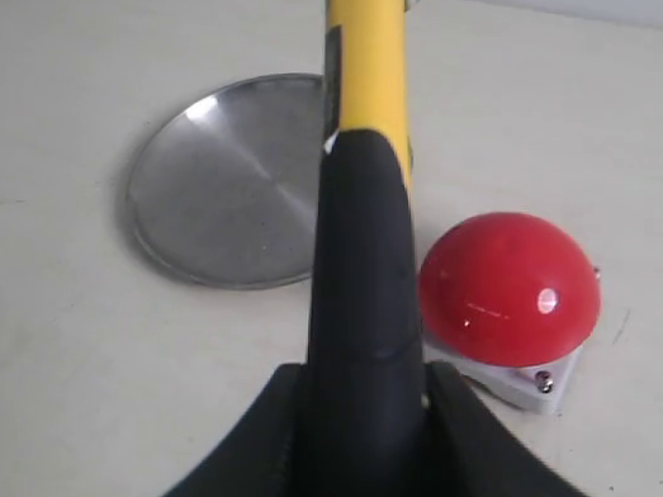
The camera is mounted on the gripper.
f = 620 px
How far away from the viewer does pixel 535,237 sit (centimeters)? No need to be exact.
31 centimeters
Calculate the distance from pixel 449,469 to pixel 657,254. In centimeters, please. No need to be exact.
34 centimeters
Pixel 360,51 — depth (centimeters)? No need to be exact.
12 centimeters
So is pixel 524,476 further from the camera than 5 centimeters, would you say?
yes
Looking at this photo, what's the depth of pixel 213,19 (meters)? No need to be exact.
0.60 meters
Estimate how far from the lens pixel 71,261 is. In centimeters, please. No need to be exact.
44 centimeters
